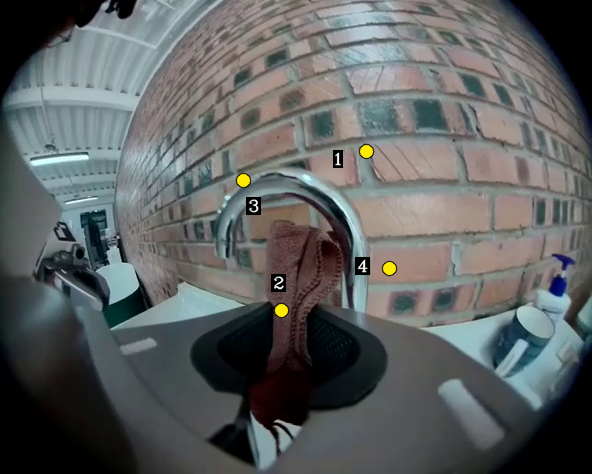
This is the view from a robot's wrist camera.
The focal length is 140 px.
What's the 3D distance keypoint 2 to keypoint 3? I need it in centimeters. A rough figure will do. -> 21
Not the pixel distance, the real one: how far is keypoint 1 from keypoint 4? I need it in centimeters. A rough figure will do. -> 15
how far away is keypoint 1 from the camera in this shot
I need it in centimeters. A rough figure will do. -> 14
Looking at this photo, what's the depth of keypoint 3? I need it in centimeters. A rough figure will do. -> 22
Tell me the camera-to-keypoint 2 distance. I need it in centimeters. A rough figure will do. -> 9
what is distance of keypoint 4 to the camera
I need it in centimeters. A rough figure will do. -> 16
